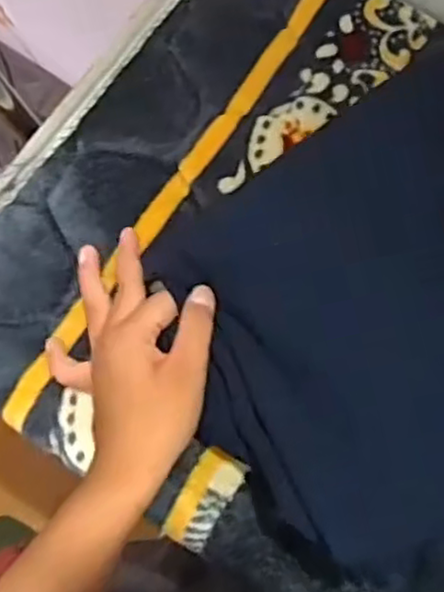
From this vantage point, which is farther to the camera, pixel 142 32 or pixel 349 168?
pixel 142 32

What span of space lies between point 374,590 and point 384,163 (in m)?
0.250

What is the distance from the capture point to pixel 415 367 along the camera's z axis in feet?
1.191

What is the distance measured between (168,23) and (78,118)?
0.324ft

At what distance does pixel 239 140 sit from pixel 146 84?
0.084m

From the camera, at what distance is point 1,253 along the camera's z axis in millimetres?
457

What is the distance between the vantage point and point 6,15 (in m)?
1.222

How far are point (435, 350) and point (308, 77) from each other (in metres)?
0.222

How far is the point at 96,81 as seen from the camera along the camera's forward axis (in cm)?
48.1

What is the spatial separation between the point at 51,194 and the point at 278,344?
201 millimetres

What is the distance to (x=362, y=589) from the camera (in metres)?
0.406

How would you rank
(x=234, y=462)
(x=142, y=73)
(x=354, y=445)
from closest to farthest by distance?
(x=354, y=445), (x=234, y=462), (x=142, y=73)

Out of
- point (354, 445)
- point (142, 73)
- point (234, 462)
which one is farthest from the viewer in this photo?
point (142, 73)

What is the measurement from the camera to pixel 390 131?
0.387m

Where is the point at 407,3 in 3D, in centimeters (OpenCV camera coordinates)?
(14.8, -23.4, 48.3)

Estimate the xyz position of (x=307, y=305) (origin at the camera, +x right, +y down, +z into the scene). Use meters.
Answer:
(0.048, 0.004, 0.365)

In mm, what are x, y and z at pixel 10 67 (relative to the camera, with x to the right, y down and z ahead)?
(-435, -478, 1356)

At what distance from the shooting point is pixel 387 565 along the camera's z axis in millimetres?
391

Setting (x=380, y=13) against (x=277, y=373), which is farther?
(x=380, y=13)

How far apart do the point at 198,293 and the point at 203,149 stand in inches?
4.70

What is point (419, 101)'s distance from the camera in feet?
1.317

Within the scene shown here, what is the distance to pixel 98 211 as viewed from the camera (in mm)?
456
